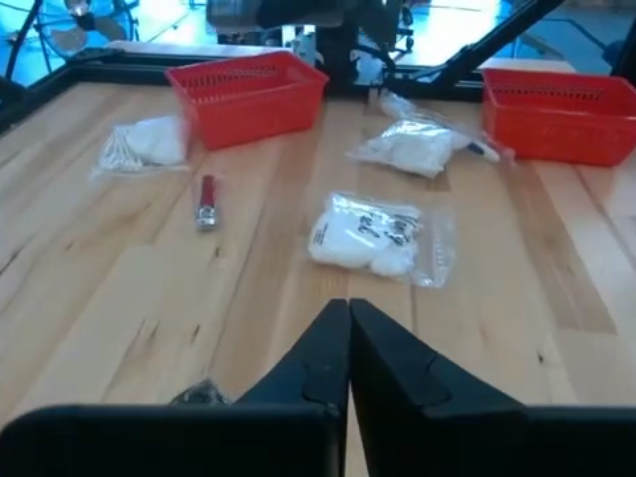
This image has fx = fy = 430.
**How far back is the point at x=139, y=317 relative to the point at x=347, y=361, as seen by the camera, in millimetres?**
209

**Range to the white packet at x=371, y=237, in millimetres?**
318

**Next, the distance between the white packet at x=371, y=237 and the point at x=599, y=321. Answer in millimetres.**
162

**Based on this photo, what's the distance between the point at x=347, y=361 and the point at x=339, y=235, in millimetres?**
245

